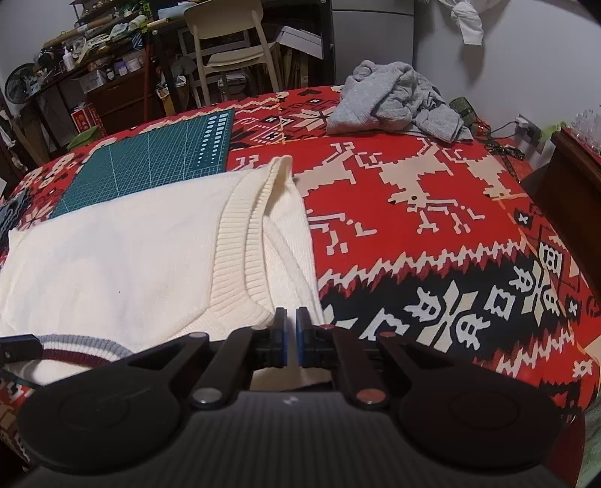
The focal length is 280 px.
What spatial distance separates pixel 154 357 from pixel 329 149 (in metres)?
0.292

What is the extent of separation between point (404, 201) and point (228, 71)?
160.3 cm

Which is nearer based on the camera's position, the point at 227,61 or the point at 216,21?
the point at 216,21

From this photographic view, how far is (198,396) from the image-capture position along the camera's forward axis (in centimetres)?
5.3

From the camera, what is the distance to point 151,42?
116.0 centimetres

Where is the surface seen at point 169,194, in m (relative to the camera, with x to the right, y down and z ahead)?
(-0.115, -0.051, 0.250)

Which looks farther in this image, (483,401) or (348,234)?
(348,234)

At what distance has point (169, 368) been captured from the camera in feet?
0.206

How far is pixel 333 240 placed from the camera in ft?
0.721

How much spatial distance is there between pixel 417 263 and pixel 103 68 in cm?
206.1

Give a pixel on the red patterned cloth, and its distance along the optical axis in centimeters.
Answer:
(432,225), 21.3 centimeters

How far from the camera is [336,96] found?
0.427m

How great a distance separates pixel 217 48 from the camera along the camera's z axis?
57.22 inches

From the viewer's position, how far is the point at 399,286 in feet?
0.594

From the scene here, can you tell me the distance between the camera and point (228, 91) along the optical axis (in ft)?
4.761

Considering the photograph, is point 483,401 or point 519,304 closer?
point 483,401

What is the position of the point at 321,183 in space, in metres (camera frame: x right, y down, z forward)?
(0.032, -0.062, 0.269)

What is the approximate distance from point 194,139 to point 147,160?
77mm
